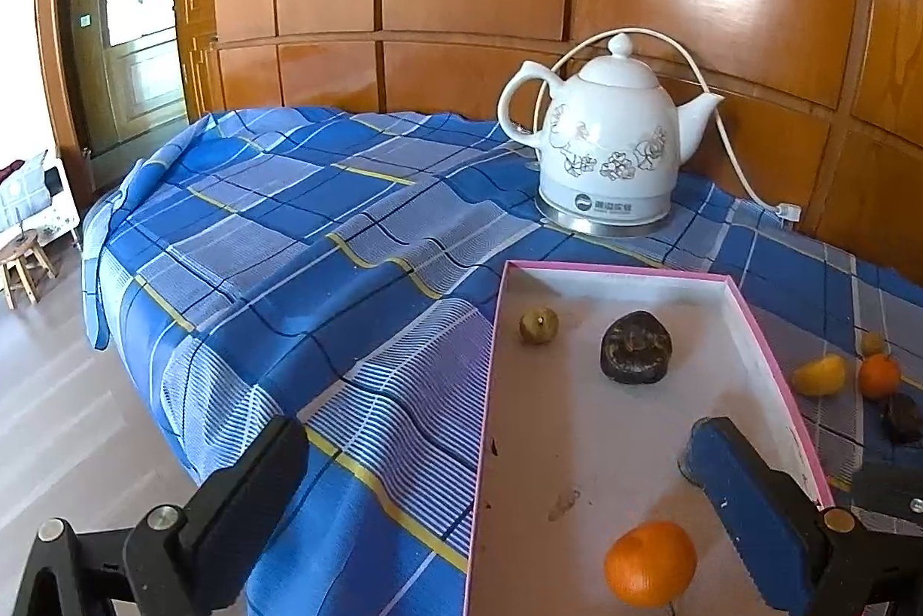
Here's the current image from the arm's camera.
**Question:** Do you know how wide the dark fruit at pixel 635,350 is? (Unit: cm)
**Answer:** 4.6

**Question:** For this image, determine the depth of the dark fruit at pixel 635,350. (Unit: cm)
**Answer:** 28.3

